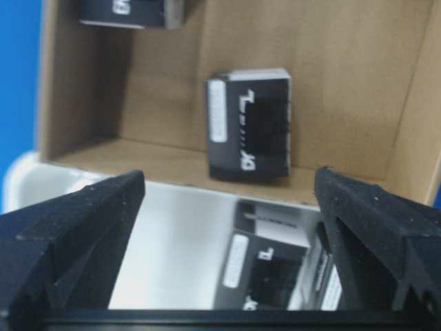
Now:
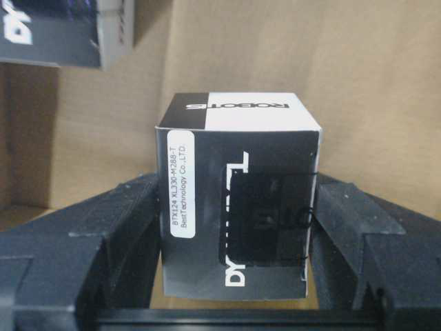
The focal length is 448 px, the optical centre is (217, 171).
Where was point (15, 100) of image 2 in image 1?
[102, 60]
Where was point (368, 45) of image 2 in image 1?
[336, 22]
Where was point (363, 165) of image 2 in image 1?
[336, 107]
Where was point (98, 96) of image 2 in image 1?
[156, 58]
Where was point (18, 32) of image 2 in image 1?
[121, 7]
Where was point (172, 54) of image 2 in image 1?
[206, 29]
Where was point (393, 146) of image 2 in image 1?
[356, 93]
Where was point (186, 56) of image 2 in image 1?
[215, 30]
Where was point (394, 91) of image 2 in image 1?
[355, 53]
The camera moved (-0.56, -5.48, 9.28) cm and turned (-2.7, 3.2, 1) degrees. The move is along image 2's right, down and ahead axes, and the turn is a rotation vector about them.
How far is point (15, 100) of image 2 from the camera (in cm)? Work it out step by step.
Same point in image 1: (102, 60)
Lens distortion: small
With the camera's turn undone = (102, 60) rotated by (2.7, -3.2, -1) degrees = (71, 38)
Parallax in y = 38 − 100 = -62 px
Pixels from centre = 38 − 171 = -133 px
Depth = (focal length × move down − pixels from centre × move ahead) / parallax = (448 × (-5.48) − (-133) × 9.28) / (-62) = (-2455.04 − (-1234.24)) / (-62) = -1220.8 / (-62) = 19.7 cm
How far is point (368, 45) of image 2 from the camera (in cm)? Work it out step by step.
Same point in image 1: (336, 22)
Lens distortion: small
With the camera's turn undone = (336, 22) rotated by (2.7, -3.2, -1) degrees = (309, -2)
Parallax in x = 309 − 368 = -59 px
Pixels from centre = 309 − 217 = 92 px
Depth = (focal length × move right − pixels from centre × move ahead) / parallax = (448 × (-0.56) − 92 × 9.28) / (-59) = (-250.88 − 853.76) / (-59) = -1104.64 / (-59) = 18.7 cm
